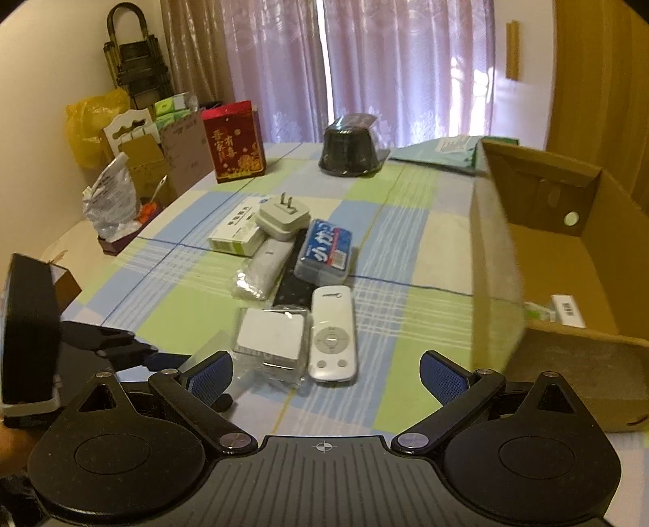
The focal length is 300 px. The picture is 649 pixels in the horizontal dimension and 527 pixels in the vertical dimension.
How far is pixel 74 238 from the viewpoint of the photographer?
1160 mm

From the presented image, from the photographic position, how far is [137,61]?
49.59 inches

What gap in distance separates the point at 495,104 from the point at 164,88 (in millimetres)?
1982

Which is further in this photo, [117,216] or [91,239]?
[91,239]

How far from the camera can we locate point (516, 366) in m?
0.14

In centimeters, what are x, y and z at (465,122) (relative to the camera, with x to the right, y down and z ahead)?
(67.8, -75.5, 119.5)

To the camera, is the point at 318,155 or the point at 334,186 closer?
the point at 334,186

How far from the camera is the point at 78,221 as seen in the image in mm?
1290

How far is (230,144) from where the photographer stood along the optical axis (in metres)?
0.55

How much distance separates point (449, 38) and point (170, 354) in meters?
1.52

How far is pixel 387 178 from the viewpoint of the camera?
540 mm

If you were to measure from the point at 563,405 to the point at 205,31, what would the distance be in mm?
2060

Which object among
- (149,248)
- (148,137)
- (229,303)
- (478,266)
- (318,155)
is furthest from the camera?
(148,137)

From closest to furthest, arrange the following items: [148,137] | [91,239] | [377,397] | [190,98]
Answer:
[377,397] → [148,137] → [91,239] → [190,98]

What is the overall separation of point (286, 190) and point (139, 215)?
85.5cm

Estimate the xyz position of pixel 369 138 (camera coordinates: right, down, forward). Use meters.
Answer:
(0.089, -0.275, 0.536)

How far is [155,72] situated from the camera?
56.04 inches

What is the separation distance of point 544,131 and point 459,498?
0.78m

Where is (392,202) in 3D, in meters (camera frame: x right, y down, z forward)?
(0.112, -0.128, 0.475)

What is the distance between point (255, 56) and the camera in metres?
1.27

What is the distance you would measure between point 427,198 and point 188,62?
73.77 inches

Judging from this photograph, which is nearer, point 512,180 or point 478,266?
point 478,266

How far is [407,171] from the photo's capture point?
0.56 metres
